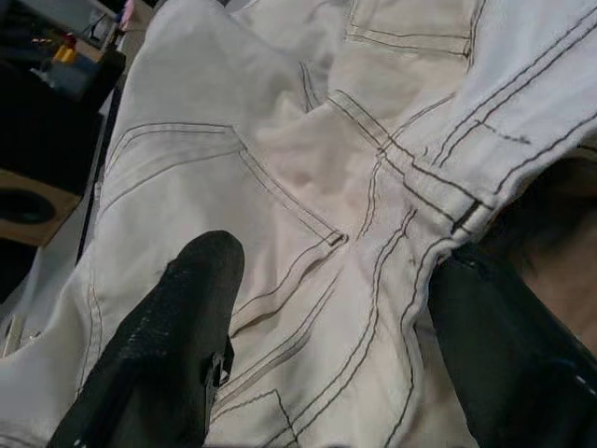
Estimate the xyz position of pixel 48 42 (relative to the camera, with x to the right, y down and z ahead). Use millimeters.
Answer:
(-609, -451, 927)

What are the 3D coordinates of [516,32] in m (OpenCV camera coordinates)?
(0.067, -0.060, 0.117)

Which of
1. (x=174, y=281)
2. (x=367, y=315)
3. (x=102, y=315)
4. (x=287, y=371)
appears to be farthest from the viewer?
(x=102, y=315)

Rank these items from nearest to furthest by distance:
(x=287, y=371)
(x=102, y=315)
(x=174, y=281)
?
(x=174, y=281)
(x=287, y=371)
(x=102, y=315)

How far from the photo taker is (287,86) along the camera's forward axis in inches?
9.63

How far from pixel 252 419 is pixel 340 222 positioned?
98 mm

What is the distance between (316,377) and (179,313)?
7.5 cm

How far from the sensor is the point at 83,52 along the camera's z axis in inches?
37.29

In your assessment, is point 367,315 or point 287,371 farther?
point 287,371

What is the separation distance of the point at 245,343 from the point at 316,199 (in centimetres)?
8.5

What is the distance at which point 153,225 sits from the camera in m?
0.22

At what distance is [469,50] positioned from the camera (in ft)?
0.56

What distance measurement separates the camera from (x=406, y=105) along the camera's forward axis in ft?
0.62

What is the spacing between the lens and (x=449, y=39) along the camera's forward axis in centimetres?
18.3

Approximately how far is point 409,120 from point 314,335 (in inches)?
4.24

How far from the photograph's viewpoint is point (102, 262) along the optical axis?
8.78 inches

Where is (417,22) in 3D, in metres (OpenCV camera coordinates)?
(0.064, -0.109, 0.202)

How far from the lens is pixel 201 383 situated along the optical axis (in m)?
0.07

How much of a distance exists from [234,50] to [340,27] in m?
0.08

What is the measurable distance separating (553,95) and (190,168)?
0.647 ft

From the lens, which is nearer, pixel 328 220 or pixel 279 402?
pixel 279 402

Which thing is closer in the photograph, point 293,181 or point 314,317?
point 314,317

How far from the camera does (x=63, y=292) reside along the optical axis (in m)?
0.22
